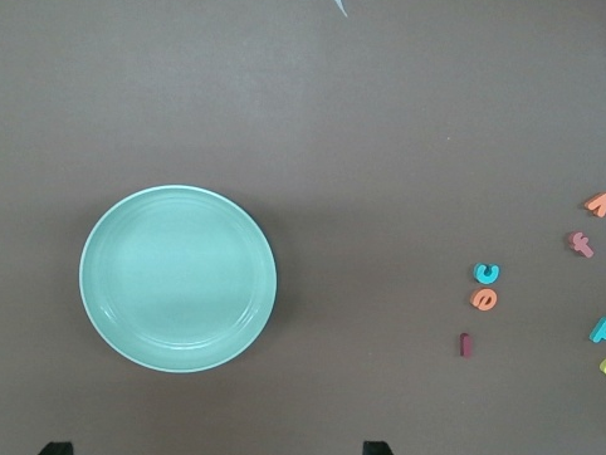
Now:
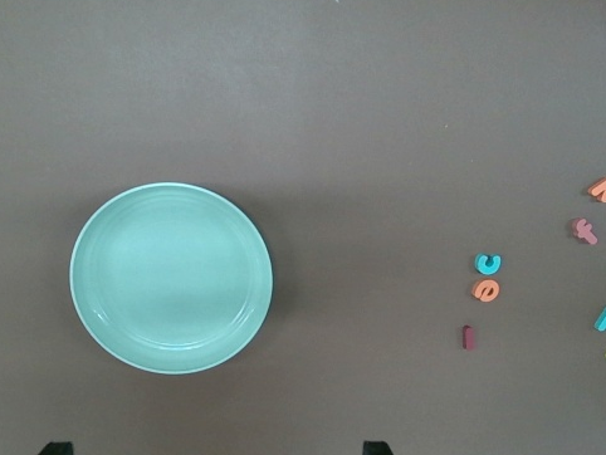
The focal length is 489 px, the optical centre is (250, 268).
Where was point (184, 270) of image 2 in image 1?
[190, 271]
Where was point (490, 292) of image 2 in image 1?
[488, 301]
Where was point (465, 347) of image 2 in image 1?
[463, 354]
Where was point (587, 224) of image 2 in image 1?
[584, 237]
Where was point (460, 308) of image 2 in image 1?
[459, 316]
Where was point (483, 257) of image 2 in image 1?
[482, 266]
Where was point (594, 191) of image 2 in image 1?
[590, 206]
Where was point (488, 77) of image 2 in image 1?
[490, 92]
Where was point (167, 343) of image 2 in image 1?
[172, 342]
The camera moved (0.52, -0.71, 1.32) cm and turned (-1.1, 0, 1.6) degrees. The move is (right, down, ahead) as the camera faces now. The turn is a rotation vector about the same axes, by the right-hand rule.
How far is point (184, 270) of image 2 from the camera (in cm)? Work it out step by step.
In image 1: (190, 271)
Lens distortion: small
Without the rotation = (190, 271) rotated by (1.1, 0, -1.6) degrees = (190, 263)
Parallax in y = 263 − 270 = -7 px, too small to triangulate
Estimated depth ≈ 49.7 cm
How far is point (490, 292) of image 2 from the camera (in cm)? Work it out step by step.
In image 1: (488, 301)
Lens distortion: small
Without the rotation = (488, 301) rotated by (1.1, 0, -1.6) degrees = (488, 285)
Parallax in y = 285 − 292 = -7 px, too small to triangulate
Estimated depth ≈ 52.4 cm
